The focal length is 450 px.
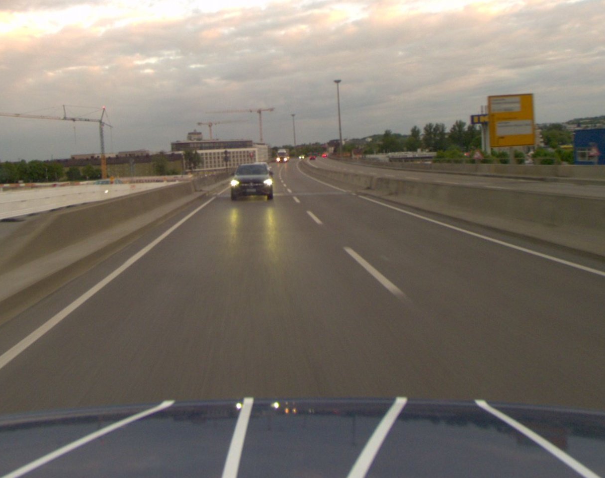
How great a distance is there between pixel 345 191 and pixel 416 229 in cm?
1283

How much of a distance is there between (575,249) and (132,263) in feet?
24.4

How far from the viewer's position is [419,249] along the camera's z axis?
29.7 ft

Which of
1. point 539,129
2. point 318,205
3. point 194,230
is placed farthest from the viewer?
point 539,129

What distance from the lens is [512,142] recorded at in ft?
104

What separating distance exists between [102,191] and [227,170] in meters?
16.5

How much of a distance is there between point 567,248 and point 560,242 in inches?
21.4

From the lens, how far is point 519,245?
9155 mm

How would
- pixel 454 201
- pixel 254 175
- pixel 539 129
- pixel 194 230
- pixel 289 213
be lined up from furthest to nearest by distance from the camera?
pixel 539 129
pixel 254 175
pixel 289 213
pixel 454 201
pixel 194 230

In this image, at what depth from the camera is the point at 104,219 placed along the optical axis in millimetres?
9390

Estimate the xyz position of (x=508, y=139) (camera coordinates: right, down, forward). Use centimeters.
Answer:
(1358, -683, 3162)

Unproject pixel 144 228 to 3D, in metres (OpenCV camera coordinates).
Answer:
(-3.85, -0.26, 10.60)

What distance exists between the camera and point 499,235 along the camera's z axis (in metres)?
9.91

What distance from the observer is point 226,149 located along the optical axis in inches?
1615

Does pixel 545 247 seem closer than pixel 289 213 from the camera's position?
Yes

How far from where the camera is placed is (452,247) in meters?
9.15

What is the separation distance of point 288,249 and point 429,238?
3238mm

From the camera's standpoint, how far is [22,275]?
594 cm

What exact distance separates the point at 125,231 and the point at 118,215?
0.45 meters

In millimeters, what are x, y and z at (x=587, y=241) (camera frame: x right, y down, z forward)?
(4783, -27, 8481)

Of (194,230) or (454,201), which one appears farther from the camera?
(454,201)

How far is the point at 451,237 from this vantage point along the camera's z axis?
10.4 meters

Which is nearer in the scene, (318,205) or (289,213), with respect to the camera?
(289,213)
